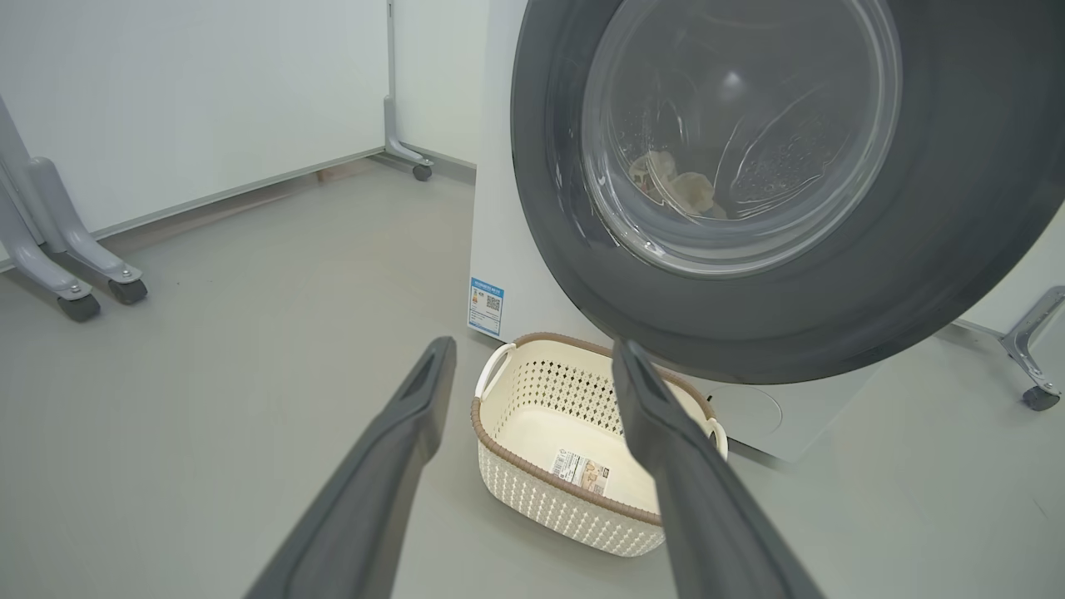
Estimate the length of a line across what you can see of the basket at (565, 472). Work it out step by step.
Real size ≈ 27.7 cm
Opposite edges: (519, 338), (591, 546)
Apparent size = √((591 - 519)² + (546 - 338)²) = 220 px
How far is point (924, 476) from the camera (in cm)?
67.3
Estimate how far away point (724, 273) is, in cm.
46.6
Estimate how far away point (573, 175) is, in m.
0.529
